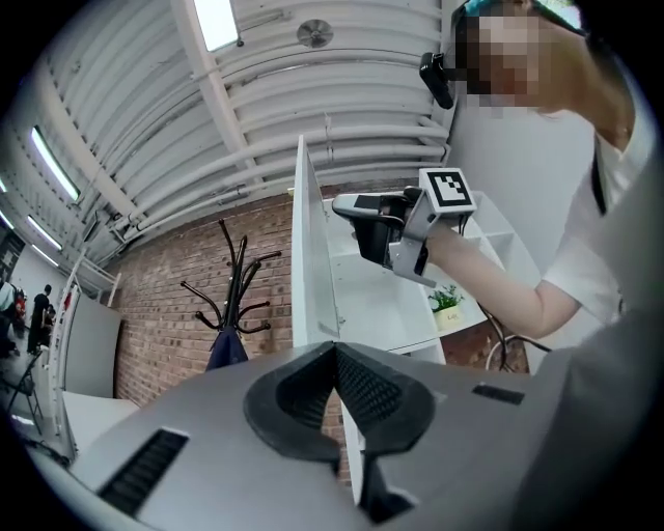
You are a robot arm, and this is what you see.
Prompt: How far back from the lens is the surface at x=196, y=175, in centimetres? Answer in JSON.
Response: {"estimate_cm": 96.9}

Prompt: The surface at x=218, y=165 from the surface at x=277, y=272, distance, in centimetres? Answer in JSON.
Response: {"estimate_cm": 101.1}

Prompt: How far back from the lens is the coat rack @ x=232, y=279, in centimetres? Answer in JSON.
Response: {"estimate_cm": 52.1}

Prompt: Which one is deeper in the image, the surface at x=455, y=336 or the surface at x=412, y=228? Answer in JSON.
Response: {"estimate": "surface at x=455, y=336"}

